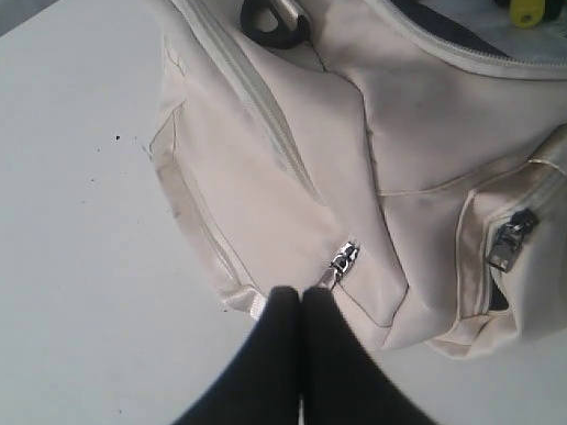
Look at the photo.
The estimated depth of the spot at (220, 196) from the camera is 15.2 inches.
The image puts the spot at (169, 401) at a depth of 15.4 inches.
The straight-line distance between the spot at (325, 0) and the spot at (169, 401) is 11.3 inches.
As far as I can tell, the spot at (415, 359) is 14.3 inches from the camera.
